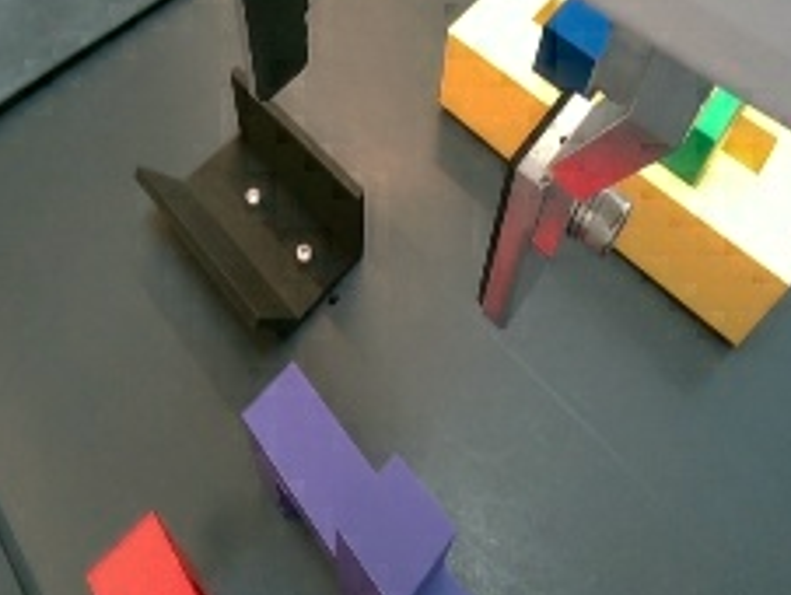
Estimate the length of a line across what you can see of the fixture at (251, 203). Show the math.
Actual size ~ 11.7 cm
Endpoints: (209, 159), (331, 285)
Size in the image = sqrt((331 - 209)**2 + (285 - 159)**2) = 175 px
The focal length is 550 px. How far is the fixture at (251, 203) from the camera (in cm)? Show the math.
Distance = focal length * actual size / size in the image = 550 * 11.7 / 175 = 36.8 cm
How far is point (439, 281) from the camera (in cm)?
35.1
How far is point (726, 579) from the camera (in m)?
0.273
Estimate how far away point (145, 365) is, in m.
0.326
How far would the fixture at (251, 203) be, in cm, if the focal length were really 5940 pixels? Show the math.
Distance = focal length * actual size / size in the image = 5940 * 11.7 / 175 = 397.1 cm
